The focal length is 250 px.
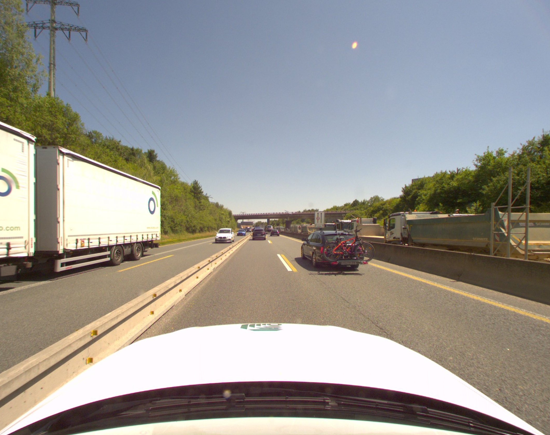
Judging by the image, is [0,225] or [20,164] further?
[20,164]

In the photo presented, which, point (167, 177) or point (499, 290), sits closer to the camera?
point (499, 290)

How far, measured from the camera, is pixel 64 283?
6.66 m

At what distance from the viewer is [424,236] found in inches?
549

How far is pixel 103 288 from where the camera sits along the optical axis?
6.12 meters

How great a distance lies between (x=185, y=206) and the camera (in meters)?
44.8

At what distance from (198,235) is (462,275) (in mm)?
39962

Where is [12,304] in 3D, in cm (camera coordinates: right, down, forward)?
(-549, 178, 481)

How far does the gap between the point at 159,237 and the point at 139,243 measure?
2.03m

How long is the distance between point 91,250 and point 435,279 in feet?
39.4

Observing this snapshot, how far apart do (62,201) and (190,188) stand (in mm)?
62207

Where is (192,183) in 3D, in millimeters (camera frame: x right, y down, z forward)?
(-24491, -9564, 72287)

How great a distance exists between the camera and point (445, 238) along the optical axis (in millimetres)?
12463

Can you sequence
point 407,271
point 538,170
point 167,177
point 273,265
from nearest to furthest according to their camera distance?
point 407,271
point 273,265
point 538,170
point 167,177

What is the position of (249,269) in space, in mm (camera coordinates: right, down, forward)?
(-1009, 1931, 9334)

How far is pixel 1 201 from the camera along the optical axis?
5426mm

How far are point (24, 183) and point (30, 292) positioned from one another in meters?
2.71

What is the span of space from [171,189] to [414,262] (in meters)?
46.2

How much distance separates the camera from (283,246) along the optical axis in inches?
832

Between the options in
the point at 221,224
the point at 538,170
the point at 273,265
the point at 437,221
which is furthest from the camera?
the point at 221,224

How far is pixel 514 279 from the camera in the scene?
6.30 m

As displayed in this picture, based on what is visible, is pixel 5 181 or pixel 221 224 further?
pixel 221 224

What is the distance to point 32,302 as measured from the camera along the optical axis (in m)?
4.84
